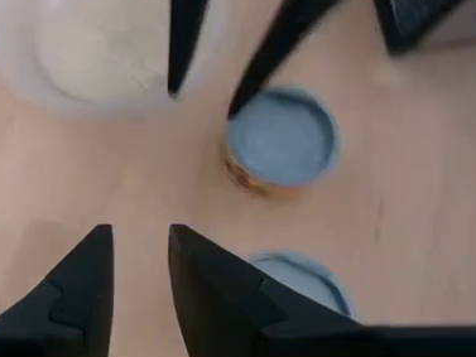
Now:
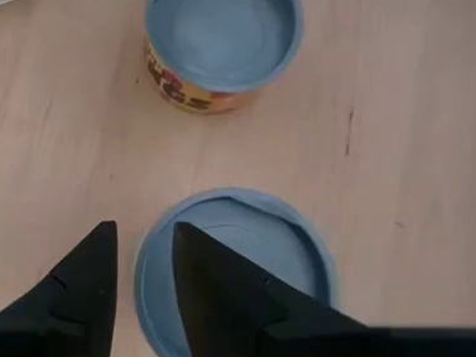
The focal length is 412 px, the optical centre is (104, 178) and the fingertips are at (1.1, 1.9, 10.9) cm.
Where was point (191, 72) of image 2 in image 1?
[256, 169]
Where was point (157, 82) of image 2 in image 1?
[231, 174]
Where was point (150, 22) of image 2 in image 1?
[227, 132]
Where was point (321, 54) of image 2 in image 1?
[357, 161]
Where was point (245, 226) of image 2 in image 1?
[291, 276]
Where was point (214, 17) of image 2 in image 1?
[274, 131]
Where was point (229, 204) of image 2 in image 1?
[280, 261]
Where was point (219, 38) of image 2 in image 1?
[277, 146]
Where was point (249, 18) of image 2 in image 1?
[300, 134]
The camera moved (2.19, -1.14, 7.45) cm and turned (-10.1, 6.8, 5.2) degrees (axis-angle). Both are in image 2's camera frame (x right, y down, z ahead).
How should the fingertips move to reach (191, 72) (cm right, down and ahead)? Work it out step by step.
In image 1: (256, 169)
Lens distortion: small
With the camera's turn undone = (256, 169) rotated by (10.1, -6.8, -5.2) degrees = (200, 85)
Shift in y = 85 - 72 = 13 px
Pixels from centre = 85 - 178 = -93 px
Depth = (focal length * move down - pixels from centre * move ahead) / shift = (412 * (-1.14) - (-93) * 7.45) / 13 = (-469.68 - (-692.85)) / 13 = 223.17 / 13 = 17.2 cm
Right of the camera = (x - centre x) * depth / focal length = (191 - 104) * 17.2 / 412 = 3.6 cm
Down from the camera = (y - centre y) * depth / focal length = (72 - 178) * 17.2 / 412 = -4.4 cm
From the fingertips = (right, down, depth) - fingertips = (3.6, -4.4, 17.2) - (1.1, 1.9, 10.9) = (2.5, -6.3, 6.3) cm
Is that point where the fingertips would close? no
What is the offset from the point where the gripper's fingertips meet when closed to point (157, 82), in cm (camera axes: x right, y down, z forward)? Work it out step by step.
In image 1: (231, 174)
Lens distortion: small
With the camera's turn undone = (231, 174) rotated by (10.1, -6.8, -5.2) degrees = (177, 92)
Shift in x = 177 - 157 = 20 px
Pixels from centre = 177 - 104 = 73 px
Depth = (focal length * move right - pixels from centre * move ahead) / shift = (412 * 2.19 - 73 * 7.45) / 20 = (902.28 - 543.85) / 20 = 358.43 / 20 = 17.9 cm
Right of the camera = (x - centre x) * depth / focal length = (157 - 104) * 17.9 / 412 = 2.3 cm
Down from the camera = (y - centre y) * depth / focal length = (82 - 178) * 17.9 / 412 = -4.2 cm
From the fingertips = (right, down, depth) - fingertips = (2.3, -4.2, 17.9) - (1.1, 1.9, 10.9) = (1.2, -6.1, 7.0) cm
Is that point where the fingertips would close? no
